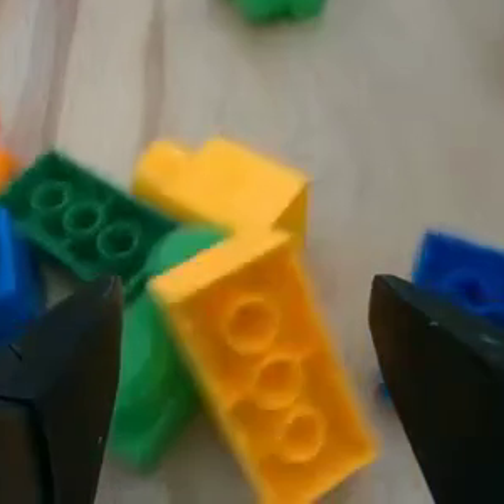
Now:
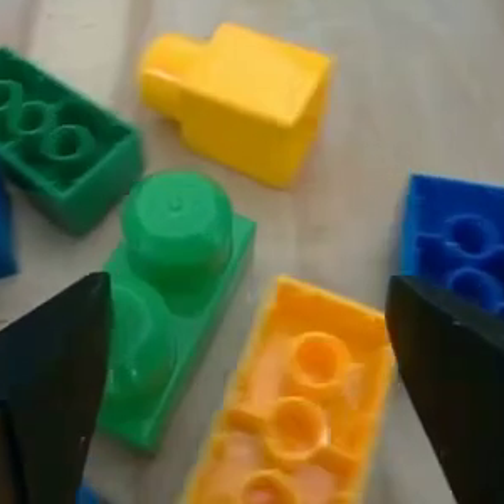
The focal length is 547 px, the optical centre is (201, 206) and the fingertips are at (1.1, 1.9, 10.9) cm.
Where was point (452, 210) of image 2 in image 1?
[458, 266]
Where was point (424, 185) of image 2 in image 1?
[435, 242]
